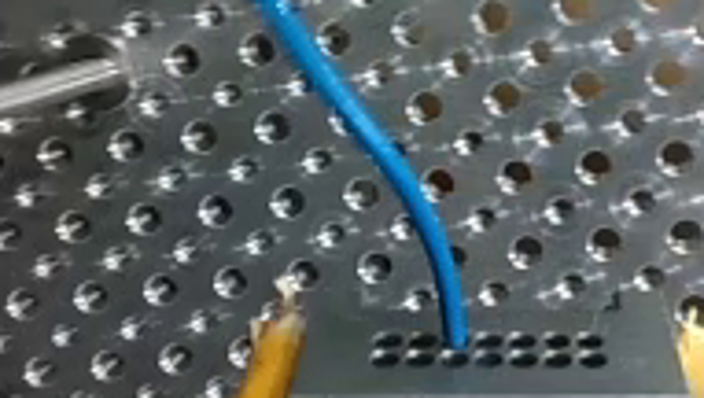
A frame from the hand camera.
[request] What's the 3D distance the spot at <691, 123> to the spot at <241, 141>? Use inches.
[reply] 4.5 inches.
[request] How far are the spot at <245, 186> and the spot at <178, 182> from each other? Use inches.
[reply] 0.7 inches.
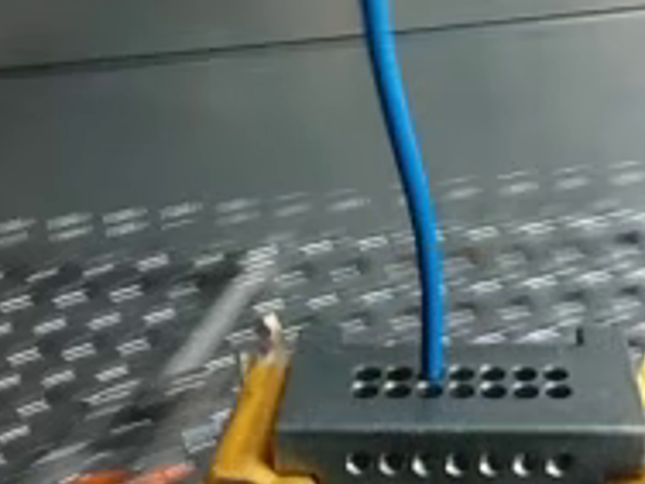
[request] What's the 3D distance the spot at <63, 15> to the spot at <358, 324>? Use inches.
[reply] 5.8 inches.
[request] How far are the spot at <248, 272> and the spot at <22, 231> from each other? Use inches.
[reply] 3.2 inches.
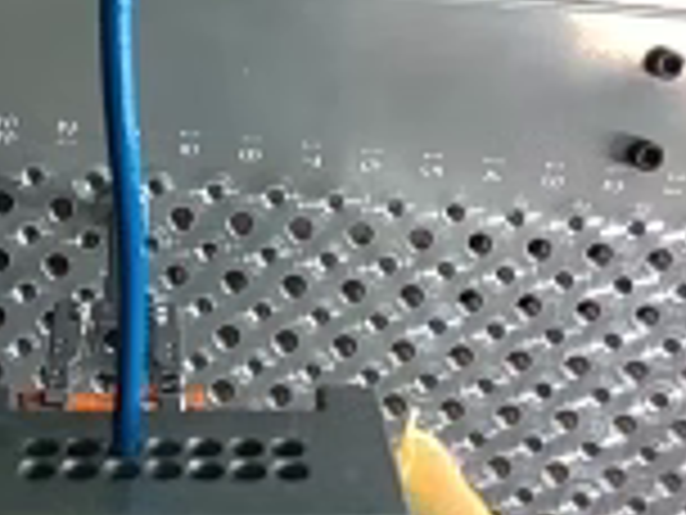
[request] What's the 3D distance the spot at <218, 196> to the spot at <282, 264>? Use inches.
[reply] 1.2 inches.
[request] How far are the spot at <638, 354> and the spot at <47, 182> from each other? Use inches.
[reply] 8.2 inches.
